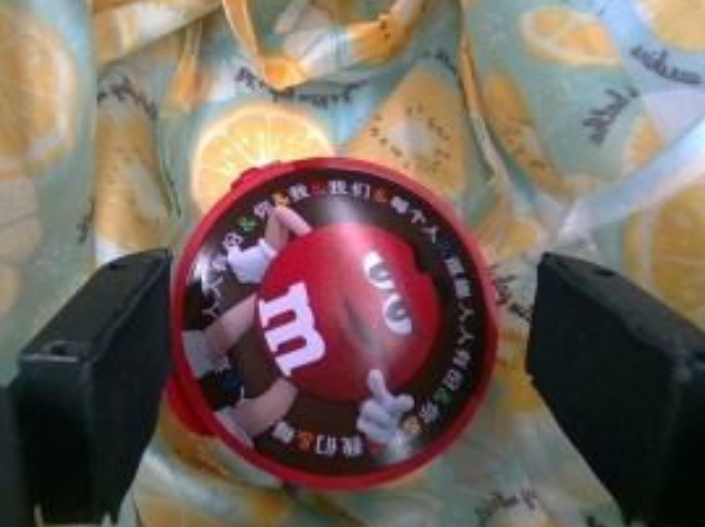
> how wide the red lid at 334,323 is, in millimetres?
57 millimetres.
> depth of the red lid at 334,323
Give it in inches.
4 inches.
